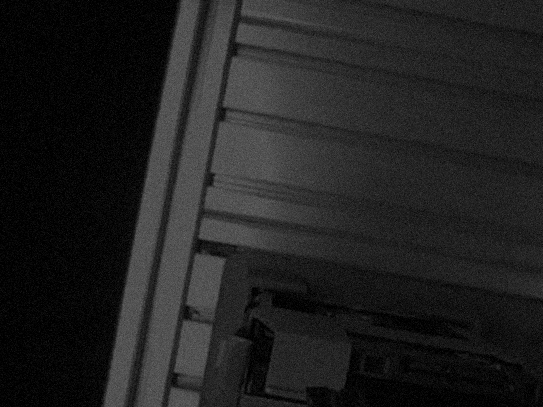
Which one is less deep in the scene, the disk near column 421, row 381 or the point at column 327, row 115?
the disk near column 421, row 381
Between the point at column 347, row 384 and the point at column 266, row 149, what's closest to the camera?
the point at column 347, row 384
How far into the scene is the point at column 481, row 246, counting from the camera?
363 millimeters
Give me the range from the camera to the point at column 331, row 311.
316 millimeters
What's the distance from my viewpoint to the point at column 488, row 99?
365 millimeters
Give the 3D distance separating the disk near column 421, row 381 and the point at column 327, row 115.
195 millimeters
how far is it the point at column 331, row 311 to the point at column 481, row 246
111 millimeters
